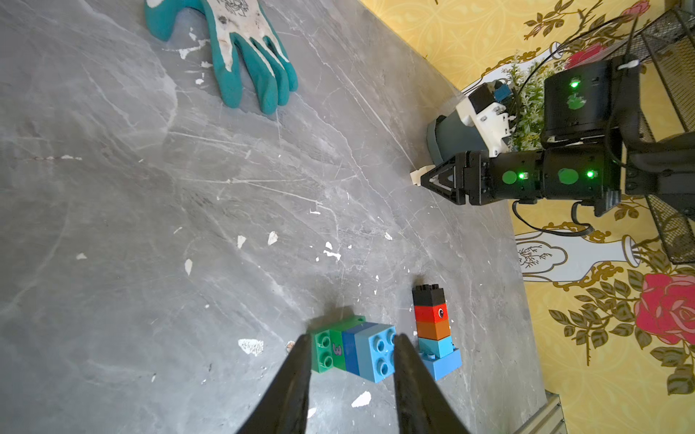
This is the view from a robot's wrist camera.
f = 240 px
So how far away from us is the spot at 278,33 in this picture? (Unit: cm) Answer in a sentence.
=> Relative to the camera, the spot at 278,33 sits at a depth of 30.2 centimeters.
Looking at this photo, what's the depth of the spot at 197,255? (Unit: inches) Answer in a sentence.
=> The spot at 197,255 lies at roughly 7.8 inches from the camera.
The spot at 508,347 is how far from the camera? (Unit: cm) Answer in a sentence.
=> Relative to the camera, the spot at 508,347 sits at a depth of 48.8 centimeters.
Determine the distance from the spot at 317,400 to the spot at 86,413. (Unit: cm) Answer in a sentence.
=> The actual distance between the spot at 317,400 and the spot at 86,413 is close to 16.3 centimeters.
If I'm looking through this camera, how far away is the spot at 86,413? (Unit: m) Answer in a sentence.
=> In this image, the depth of the spot at 86,413 is roughly 0.145 meters.
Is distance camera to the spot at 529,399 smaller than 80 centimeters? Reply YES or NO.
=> YES.
